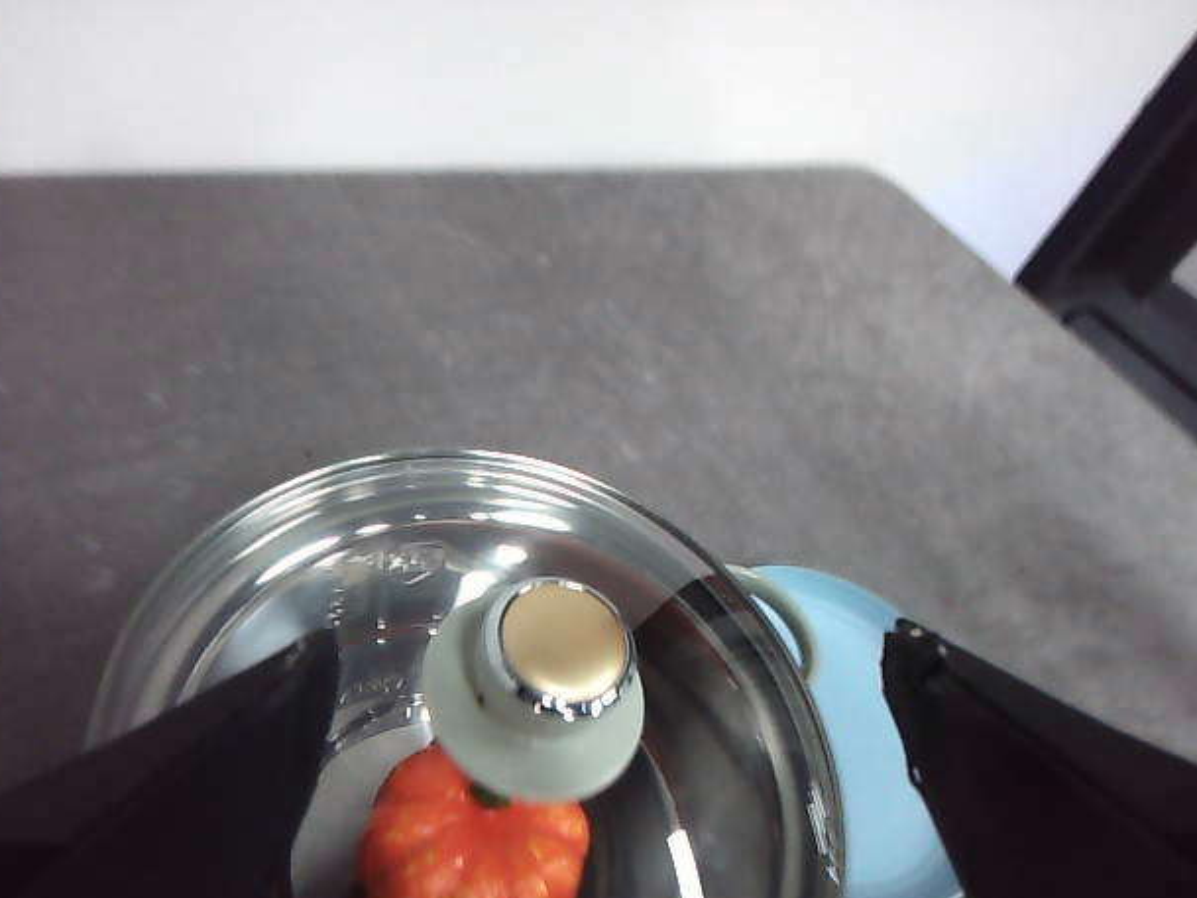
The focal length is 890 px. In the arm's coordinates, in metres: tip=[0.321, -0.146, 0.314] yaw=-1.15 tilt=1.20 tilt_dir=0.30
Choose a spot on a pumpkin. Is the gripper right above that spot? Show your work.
Pumpkin: at (472, 865)
Spot straight below the gripper: below the picture
Error right in the picture: about 0.009 m
Error up in the picture: about 0.050 m
Picture right, in the arm's axes = (cos(yaw), sin(yaw)) = (cos(-1.15), sin(-1.15)) = (0.408, -0.913)
Picture up, in the arm's axes = (-sin(yaw), cos(yaw)) = (0.913, 0.408)
Move = error right * picture right + error up * picture up = 0.009 * (0.408, -0.913) + 0.050 * (0.913, 0.408) = (0.049, 0.012) m
Goal = tip + move = (0.321, -0.146) + (0.049, 0.012) = (0.370, -0.134) m
Length of the move = sqrt(0.049^2 + 0.012^2) = 0.050 m
Lined up (within 0.02 m)? 0.050 >= 0.02, so no
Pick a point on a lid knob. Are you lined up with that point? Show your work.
Lid knob: at (543, 678)
Spot straight below the gripper: below the picture
Error right in the picture: about 0.011 m
Error up in the picture: about 0.065 m
Picture right, in the arm's axes = (cos(yaw), sin(yaw)) = (cos(-1.15), sin(-1.15)) = (0.408, -0.913)
Picture up, in the arm's axes = (-sin(yaw), cos(yaw)) = (0.913, 0.408)
Move = error right * picture right + error up * picture up = 0.011 * (0.408, -0.913) + 0.065 * (0.913, 0.408) = (0.064, 0.016) m
Goal = tip + move = (0.321, -0.146) + (0.064, 0.016) = (0.385, -0.130) m
Length of the move = sqrt(0.064^2 + 0.016^2) = 0.066 m
Lined up (within 0.02 m)? 0.066 >= 0.02, so no
